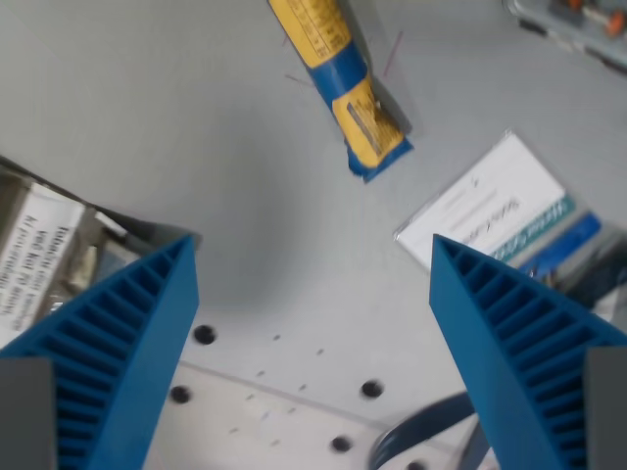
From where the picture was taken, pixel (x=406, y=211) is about 16 in away.
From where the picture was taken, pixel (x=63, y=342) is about 4 in away.
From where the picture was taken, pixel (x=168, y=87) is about 15 in away.
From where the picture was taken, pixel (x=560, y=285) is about 17 in away.
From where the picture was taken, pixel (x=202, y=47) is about 14 in away.
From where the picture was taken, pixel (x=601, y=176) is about 16 in away.
